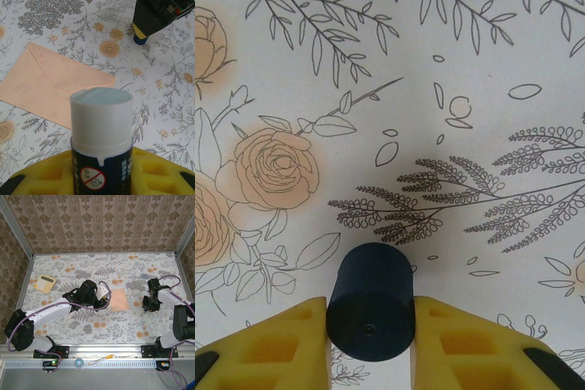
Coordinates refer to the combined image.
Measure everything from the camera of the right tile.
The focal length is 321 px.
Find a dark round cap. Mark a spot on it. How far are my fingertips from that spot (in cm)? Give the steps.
Where the fingertips would meet: at (369, 315), depth ≈ 9.3 cm
Dark round cap: at (370, 302), depth ≈ 8.2 cm
Forward = object depth - fingertip depth = 8.2 - 9.3 = -1.1 cm
Right of the fingertips ≈ 0.0 cm
Down from the fingertips ≈ -0.8 cm
Total distance = √(forward² + right² + down²) = √((-1.1)² + 0.0² + (-0.8)²) = 1.4 cm
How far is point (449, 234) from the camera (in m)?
0.100
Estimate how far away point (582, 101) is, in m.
0.082
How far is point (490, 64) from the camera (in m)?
0.081
